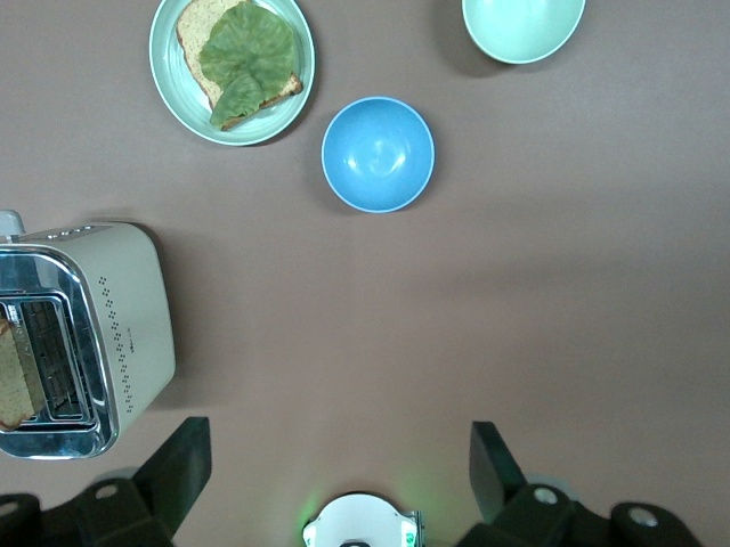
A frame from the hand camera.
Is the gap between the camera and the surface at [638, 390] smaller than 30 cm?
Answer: No.
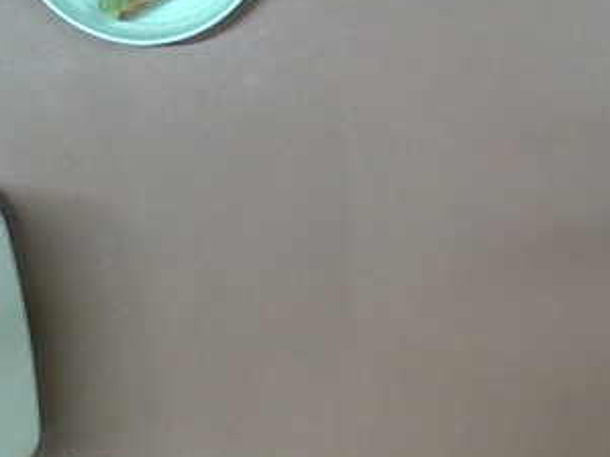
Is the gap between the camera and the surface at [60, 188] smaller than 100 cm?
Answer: Yes.
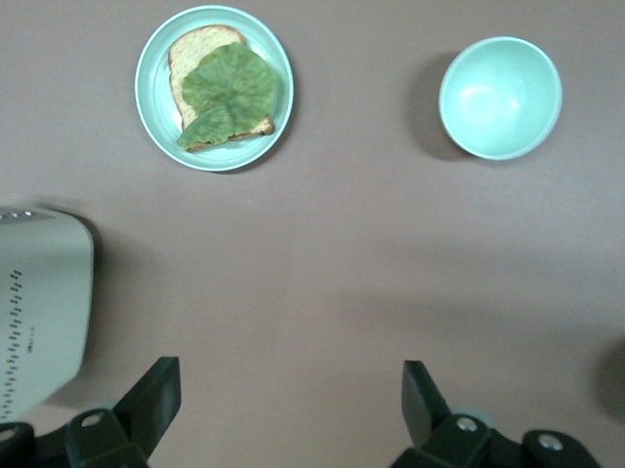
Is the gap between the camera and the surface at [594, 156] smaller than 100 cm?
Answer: Yes.
